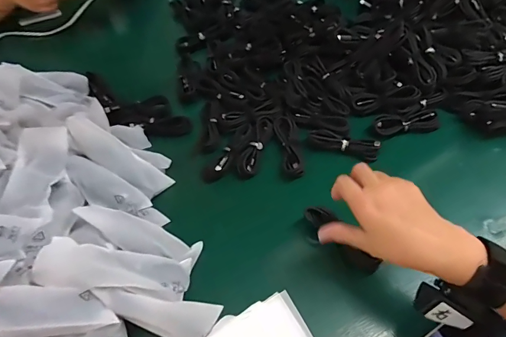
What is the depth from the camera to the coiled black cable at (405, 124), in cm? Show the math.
Opposite edges: (370, 128), (439, 120)
Real span across the view ≈ 11.0 cm
Span in pixels = √((439 - 370)² + (128 - 120)²) = 69 px
Focal length ≈ 350 px
Depth = focal length · real span / span in pixels = 350 · 11.0 / 69 = 55.8 cm
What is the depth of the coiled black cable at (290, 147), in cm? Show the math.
Opposite edges: (282, 116), (295, 178)
Real span across the view ≈ 10.0 cm
Span in pixels = √((295 - 282)² + (178 - 116)²) = 63 px
Depth = focal length · real span / span in pixels = 350 · 10.0 / 63 = 55.6 cm
